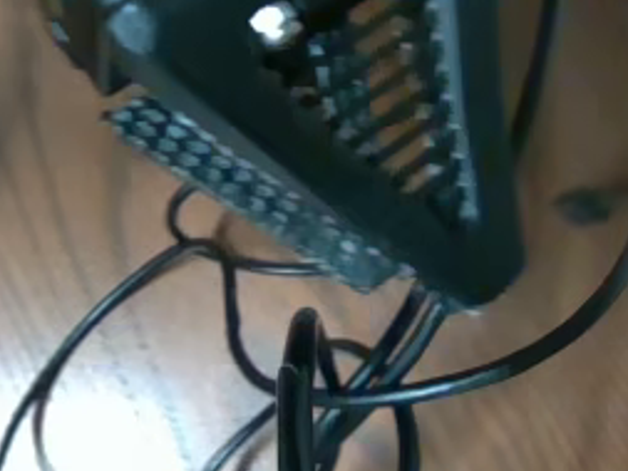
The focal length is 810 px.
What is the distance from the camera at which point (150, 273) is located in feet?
1.10

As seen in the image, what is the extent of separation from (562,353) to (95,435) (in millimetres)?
190

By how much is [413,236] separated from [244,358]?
7.68 inches

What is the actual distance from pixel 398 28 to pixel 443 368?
0.684 ft

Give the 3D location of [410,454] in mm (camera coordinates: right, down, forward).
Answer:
(37, 86, 309)

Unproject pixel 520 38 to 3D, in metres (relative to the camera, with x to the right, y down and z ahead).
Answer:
(0.086, -0.082, 0.347)

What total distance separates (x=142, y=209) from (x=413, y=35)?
0.23 metres

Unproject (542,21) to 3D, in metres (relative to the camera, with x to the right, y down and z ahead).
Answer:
(0.095, -0.089, 0.348)

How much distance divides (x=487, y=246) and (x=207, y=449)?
0.20 meters

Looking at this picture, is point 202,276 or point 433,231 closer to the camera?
point 433,231

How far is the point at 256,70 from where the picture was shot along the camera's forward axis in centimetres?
12.3

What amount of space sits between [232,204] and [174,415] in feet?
0.49

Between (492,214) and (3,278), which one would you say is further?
(3,278)

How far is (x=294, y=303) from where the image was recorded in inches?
12.94

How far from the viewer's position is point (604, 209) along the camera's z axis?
0.33 meters

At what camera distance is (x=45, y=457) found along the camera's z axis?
0.32 meters

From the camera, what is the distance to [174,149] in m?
0.19

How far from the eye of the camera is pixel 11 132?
1.154 ft

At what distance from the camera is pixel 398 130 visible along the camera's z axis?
5.45 inches

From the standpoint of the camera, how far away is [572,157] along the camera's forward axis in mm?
335
